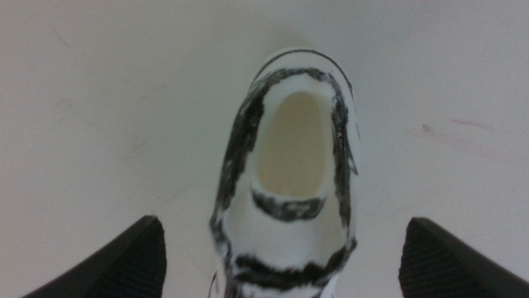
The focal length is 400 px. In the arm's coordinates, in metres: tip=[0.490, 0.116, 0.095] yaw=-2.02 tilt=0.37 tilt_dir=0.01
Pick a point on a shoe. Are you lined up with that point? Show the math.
Shoe: at (283, 217)
Spot straight below the gripper: (287, 234)
Gap right in the image ≈ -0.001 m
Gap up in the image ≈ 0.005 m
Image right, in the arm's axes = (cos(yaw), sin(yaw)) = (cos(-2.02), sin(-2.02)) = (-0.434, -0.901)
Image up, in the arm's axes = (-sin(yaw), cos(yaw)) = (0.901, -0.434)
Move = gap right × image right + gap up × image up = -0.001 × (-0.434, -0.901) + 0.005 × (0.901, -0.434) = (0.005, -0.001) m
Target = tip + move = (0.490, 0.116) + (0.005, -0.001) = (0.495, 0.115) m
Length of the move = √(0.005² + (-0.001)²) = 0.005 m
Lined up (within 0.02 m)? 0.005 < 0.02, so yes
